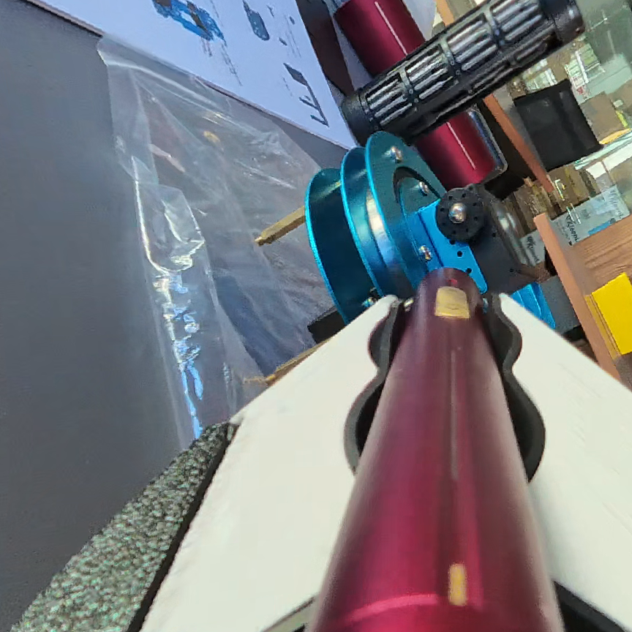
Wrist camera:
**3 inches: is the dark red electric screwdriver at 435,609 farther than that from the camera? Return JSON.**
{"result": false}

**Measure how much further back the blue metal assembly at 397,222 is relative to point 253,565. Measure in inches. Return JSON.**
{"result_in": 5.3}

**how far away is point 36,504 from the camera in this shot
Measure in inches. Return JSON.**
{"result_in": 5.9}

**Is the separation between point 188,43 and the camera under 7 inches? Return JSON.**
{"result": false}

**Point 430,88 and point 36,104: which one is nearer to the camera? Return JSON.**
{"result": "point 36,104"}

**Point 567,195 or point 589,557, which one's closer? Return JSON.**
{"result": "point 589,557"}

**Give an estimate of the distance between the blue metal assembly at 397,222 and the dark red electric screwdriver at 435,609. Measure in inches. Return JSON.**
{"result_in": 6.8}

